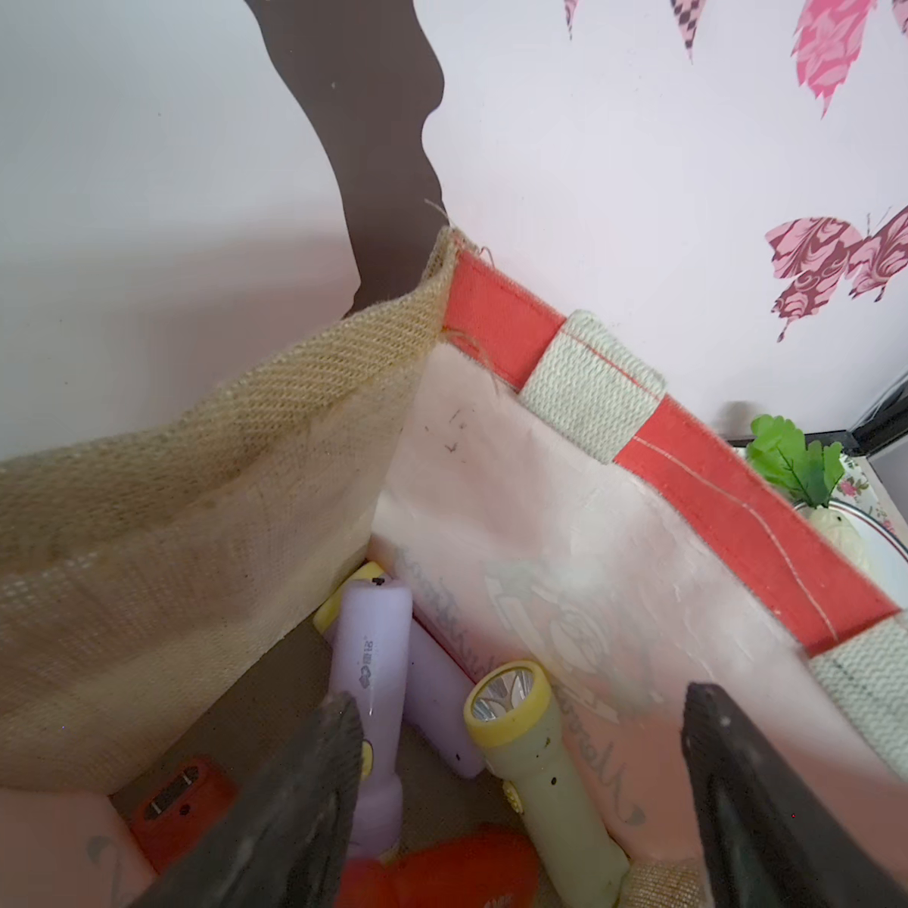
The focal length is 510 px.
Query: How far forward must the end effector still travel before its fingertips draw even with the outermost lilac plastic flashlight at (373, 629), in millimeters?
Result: 128 mm.
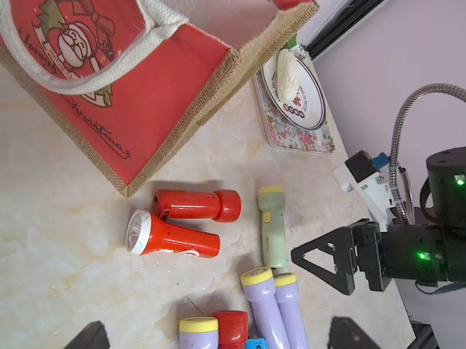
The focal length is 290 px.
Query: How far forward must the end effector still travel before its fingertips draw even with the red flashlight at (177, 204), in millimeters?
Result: 252 mm.
